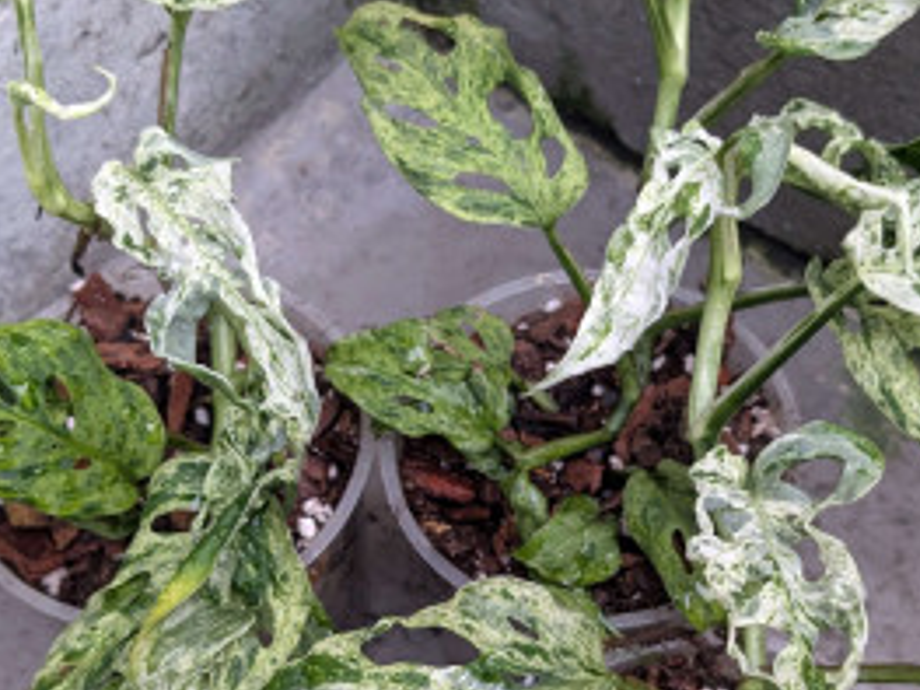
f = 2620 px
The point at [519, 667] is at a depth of five hundred eighty-three millimetres.
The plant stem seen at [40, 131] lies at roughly six hundred three millimetres from the camera.
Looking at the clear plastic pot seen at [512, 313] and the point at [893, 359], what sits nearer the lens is the point at [893, 359].
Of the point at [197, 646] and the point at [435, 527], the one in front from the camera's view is the point at [197, 646].
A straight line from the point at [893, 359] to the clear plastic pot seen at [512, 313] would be one hundred sixty-seven millimetres long.
